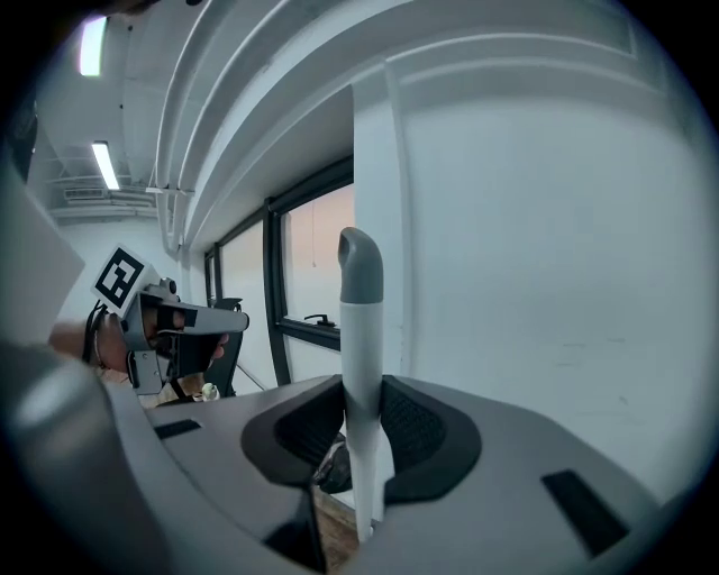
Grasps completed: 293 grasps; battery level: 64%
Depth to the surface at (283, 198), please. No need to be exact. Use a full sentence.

The distance from the camera to the surface at (283, 198) is 93 cm.

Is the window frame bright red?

No, the window frame is dark, close to black.

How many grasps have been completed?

293 grasps have been completed.

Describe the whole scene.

A grey gripper with black pads holds an upright white stick with a grey rounded end in a white-walled room. On the left, a hand holds another grey device with a black-and-white square marker on it. Behind are dark-framed windows, with pipes and lit lights on the ceiling.

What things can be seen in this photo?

There is a gripper, a white stick with a grey end, a hand with a second device, a square marker, windows, white walls, pipes and ceiling lights.

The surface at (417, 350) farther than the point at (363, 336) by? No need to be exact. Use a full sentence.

With the point at (363, 336) set to zero depth, the surface at (417, 350) sits at 25 cm.

